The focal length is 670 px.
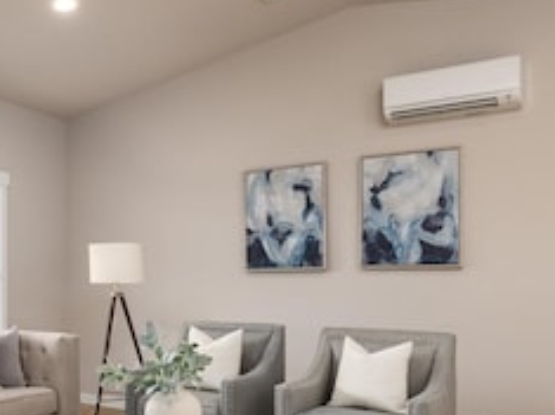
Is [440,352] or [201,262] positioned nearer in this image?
[440,352]

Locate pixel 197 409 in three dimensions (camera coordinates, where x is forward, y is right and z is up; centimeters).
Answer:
(246, -30, -76)

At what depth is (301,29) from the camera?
16.8ft

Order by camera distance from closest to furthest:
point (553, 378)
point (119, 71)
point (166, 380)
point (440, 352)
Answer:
point (166, 380) < point (440, 352) < point (553, 378) < point (119, 71)

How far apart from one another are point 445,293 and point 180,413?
2.57 m

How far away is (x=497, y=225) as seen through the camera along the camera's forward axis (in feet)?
14.8

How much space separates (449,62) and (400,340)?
6.21 ft

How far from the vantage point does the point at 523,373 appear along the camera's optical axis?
172 inches

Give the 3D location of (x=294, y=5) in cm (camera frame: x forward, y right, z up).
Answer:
(478, 5, 130)

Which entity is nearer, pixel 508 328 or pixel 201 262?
pixel 508 328

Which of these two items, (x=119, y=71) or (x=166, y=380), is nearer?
(x=166, y=380)

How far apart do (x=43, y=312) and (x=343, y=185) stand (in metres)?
2.70

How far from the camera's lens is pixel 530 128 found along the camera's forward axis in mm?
4491

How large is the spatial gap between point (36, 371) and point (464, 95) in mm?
3056

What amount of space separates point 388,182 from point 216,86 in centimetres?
156

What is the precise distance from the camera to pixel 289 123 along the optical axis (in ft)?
16.7

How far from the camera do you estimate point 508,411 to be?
14.4 feet

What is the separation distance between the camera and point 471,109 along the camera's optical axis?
14.9 feet

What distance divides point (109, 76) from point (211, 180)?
44.9 inches

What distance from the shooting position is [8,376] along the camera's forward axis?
3.74 meters

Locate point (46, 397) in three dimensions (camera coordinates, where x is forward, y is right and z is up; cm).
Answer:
(367, -135, -111)

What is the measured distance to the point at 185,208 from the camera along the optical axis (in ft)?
17.6

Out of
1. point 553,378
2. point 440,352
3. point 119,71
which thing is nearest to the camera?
point 440,352
